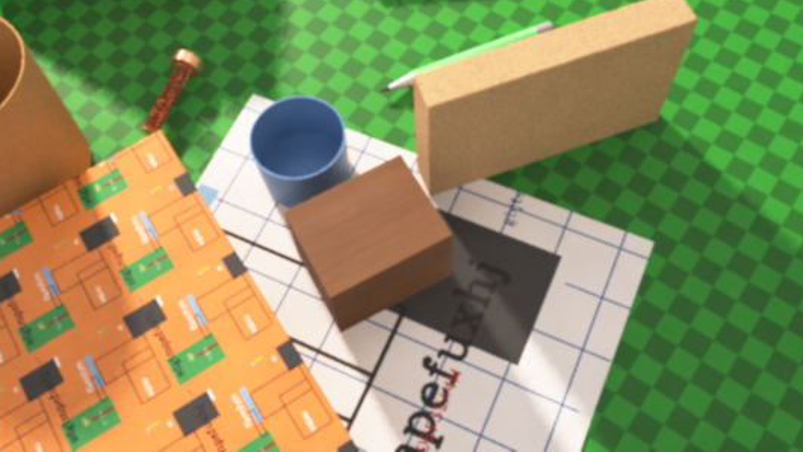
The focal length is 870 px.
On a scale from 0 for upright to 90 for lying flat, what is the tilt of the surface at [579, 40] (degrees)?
~90°
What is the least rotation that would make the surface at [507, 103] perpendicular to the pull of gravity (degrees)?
~90°
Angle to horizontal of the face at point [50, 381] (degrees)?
~0°
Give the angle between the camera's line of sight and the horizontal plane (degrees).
~64°
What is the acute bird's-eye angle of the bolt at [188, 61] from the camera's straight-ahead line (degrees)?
~23°
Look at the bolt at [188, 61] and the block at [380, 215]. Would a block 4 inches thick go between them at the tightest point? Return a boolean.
True
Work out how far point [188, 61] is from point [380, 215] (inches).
~8 inches
